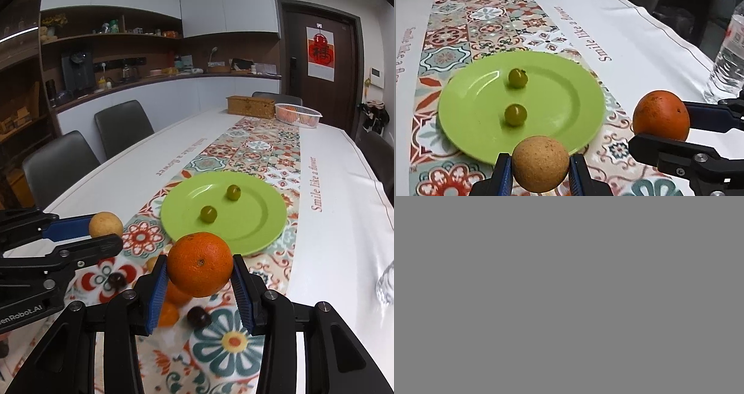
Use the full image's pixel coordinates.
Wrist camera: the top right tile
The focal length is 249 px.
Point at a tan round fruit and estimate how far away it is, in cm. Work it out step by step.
Location: (540, 164)
Edge pixels: (511, 164), (568, 164)
Size in pixels = 568 − 511 = 57 px
True size ≈ 2.6 cm
Depth = focal length × true size ÷ size in pixels = 249 × 2.6 ÷ 57 = 11.4 cm
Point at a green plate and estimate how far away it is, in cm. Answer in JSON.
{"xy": [576, 106], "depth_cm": 32.8}
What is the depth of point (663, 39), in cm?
51.9
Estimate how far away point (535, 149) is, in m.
0.111
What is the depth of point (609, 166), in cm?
26.7
